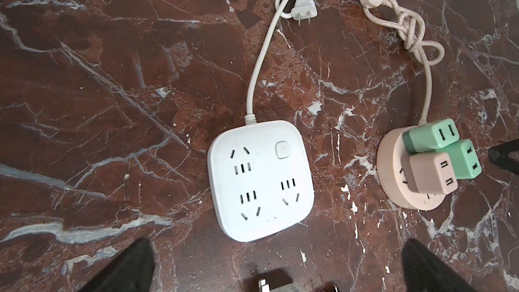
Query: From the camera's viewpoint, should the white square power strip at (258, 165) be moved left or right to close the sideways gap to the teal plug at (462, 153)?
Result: right
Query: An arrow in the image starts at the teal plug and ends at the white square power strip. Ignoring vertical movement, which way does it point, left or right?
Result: left
